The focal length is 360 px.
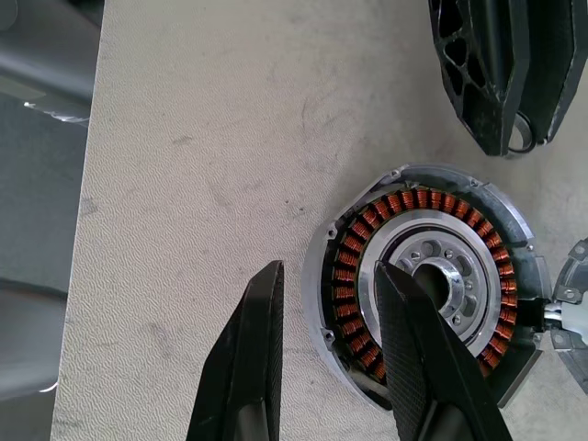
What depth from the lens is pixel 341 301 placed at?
4.80 inches

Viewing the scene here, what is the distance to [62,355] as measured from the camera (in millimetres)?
119

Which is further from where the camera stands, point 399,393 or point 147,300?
point 147,300

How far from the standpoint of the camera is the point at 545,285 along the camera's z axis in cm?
13.3

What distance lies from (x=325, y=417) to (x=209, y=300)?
2.44 inches

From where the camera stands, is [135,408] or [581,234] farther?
[581,234]

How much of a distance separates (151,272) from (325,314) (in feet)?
0.210

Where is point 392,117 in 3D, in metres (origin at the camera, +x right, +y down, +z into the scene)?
(0.048, -0.047, 0.166)

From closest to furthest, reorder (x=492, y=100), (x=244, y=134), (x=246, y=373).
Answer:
(x=246, y=373) < (x=492, y=100) < (x=244, y=134)

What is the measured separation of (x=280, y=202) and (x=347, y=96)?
0.196ft

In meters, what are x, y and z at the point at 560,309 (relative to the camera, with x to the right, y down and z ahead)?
(0.097, 0.032, 0.126)

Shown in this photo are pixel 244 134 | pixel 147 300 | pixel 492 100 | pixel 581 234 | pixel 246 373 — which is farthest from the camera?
pixel 581 234

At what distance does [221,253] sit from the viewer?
13.7cm

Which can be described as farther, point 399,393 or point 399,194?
point 399,194

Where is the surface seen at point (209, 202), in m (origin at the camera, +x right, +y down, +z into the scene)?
(-0.031, -0.006, 0.140)

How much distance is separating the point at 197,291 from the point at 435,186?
0.328 ft

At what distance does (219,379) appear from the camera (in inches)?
2.40

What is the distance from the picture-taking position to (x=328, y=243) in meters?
0.125

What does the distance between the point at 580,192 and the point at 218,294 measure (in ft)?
0.614

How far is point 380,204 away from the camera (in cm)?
13.1

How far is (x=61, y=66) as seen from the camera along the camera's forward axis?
0.311 m

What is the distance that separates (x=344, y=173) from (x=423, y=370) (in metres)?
0.104

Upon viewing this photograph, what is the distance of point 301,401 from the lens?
0.133 meters
